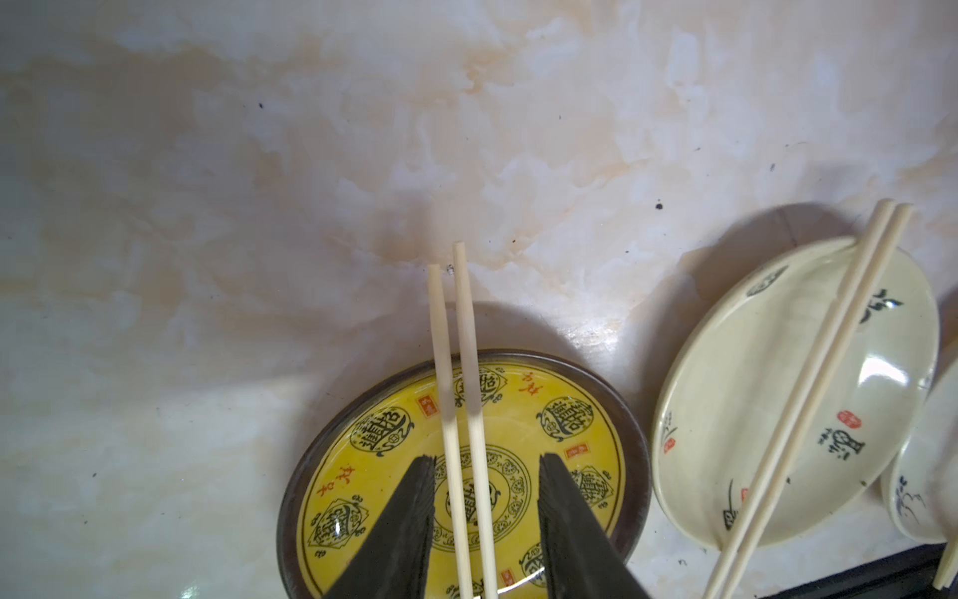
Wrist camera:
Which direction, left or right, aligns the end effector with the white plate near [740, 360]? right
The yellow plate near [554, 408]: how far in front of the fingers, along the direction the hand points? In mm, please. 43mm
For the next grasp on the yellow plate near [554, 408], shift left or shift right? right
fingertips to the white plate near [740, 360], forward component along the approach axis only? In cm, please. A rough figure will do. 6cm
